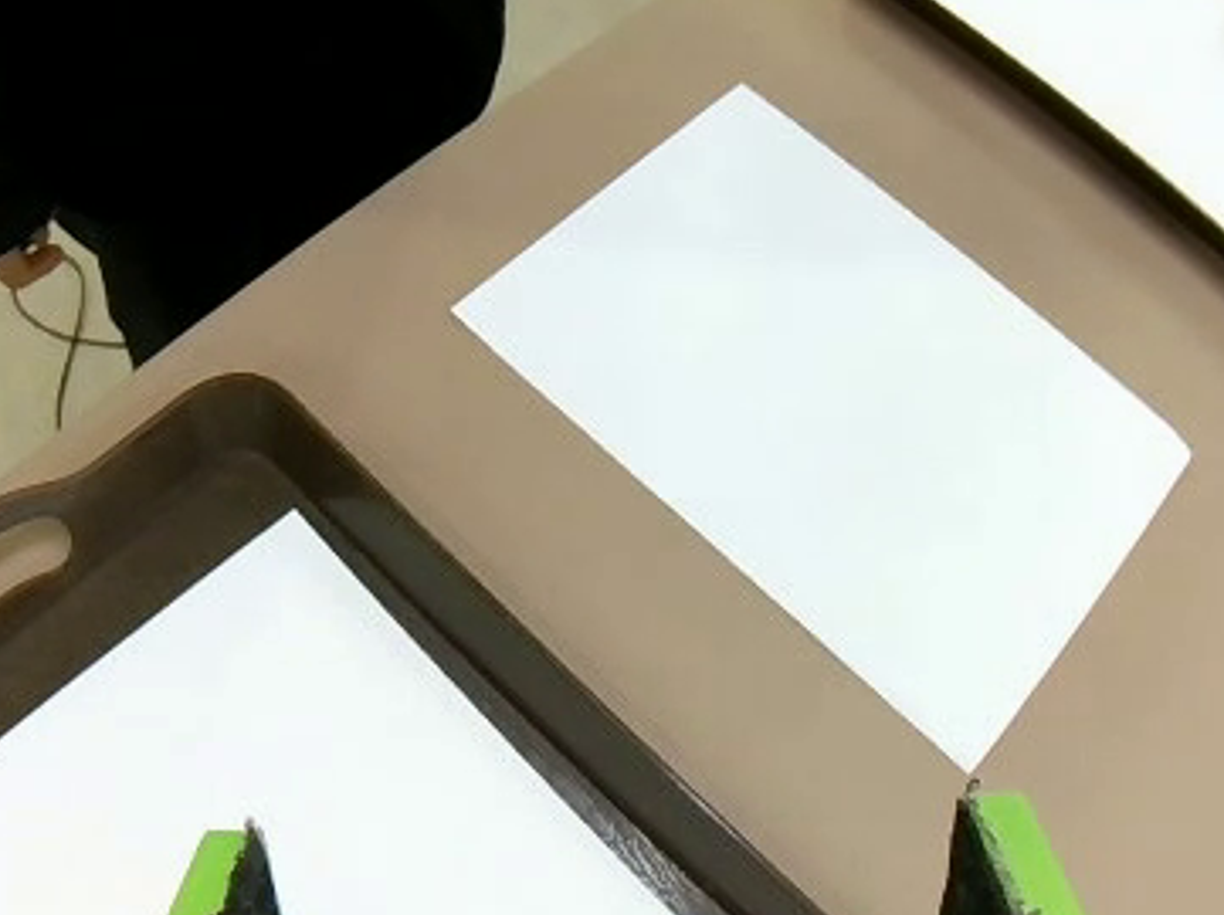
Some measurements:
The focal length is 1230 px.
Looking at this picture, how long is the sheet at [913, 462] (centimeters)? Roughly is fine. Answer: 30 cm.
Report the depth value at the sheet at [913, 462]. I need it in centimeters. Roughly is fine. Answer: 53 cm.
